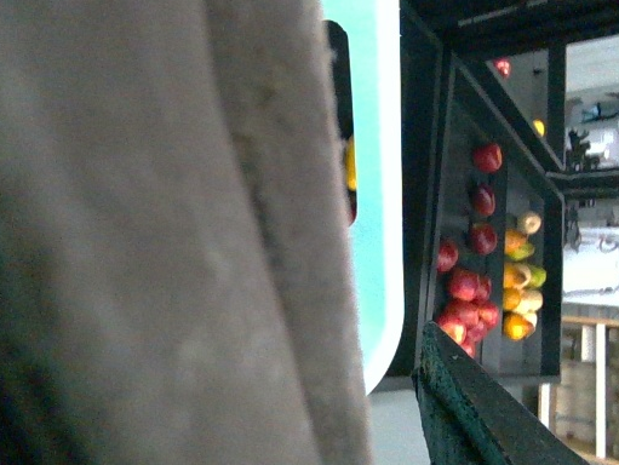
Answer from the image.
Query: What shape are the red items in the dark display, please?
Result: They are roughly round.
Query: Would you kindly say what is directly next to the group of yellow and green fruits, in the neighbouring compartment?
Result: Red fruits
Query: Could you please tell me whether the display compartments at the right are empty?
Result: No, they hold several pieces of fruit.
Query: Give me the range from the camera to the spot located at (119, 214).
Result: Approximately 3.3 in.
